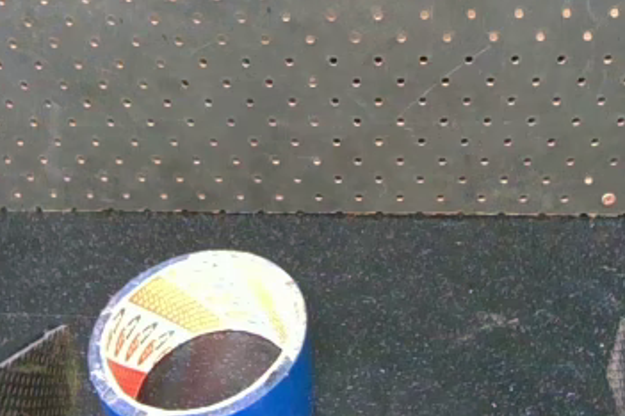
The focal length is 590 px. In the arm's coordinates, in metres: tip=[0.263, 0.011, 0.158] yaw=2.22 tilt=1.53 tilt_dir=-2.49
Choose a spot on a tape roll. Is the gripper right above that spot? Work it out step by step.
Tape roll: pixel (198, 358)
Where the gripper would land: below the picture
Error right in the picture ≈ -0.079 m
Error up in the picture ≈ 0.124 m
Picture right, in the arm's axes = (cos(yaw), sin(yaw)) = (cos(2.22), sin(2.22)) = (-0.605, 0.797)
Picture up, in the arm's axes = (-sin(yaw), cos(yaw)) = (-0.797, -0.605)
Move = error right × picture right + error up × picture up = -0.079 × (-0.605, 0.797) + 0.124 × (-0.797, -0.605) = (-0.051, -0.138) m
Target = tip + move = (0.263, 0.011) + (-0.051, -0.138) = (0.212, -0.127) m
Distance to move = √((-0.051)² + (-0.138)²) = 0.147 m
Lined up (within 0.02 m)? 0.147 ≥ 0.02, so no
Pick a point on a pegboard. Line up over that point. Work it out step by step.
Pegboard: pixel (503, 20)
Where the gripper would land: below the picture
Error right in the picture ≈ 0.082 m
Error up in the picture ≈ 0.243 m
Picture right, in the arm's axes = (cos(yaw), sin(yaw)) = (cos(2.22), sin(2.22)) = (-0.605, 0.797)
Picture up, in the arm's axes = (-sin(yaw), cos(yaw)) = (-0.797, -0.605)
Move = error right × picture right + error up × picture up = 0.082 × (-0.605, 0.797) + 0.243 × (-0.797, -0.605) = (-0.243, -0.082) m
Target = tip + move = (0.263, 0.011) + (-0.243, -0.082) = (0.020, -0.071) m
Distance to move = √((-0.243)² + (-0.082)²) = 0.256 m
Already lined up (within 0.02 m)? 0.256 ≥ 0.02, so no
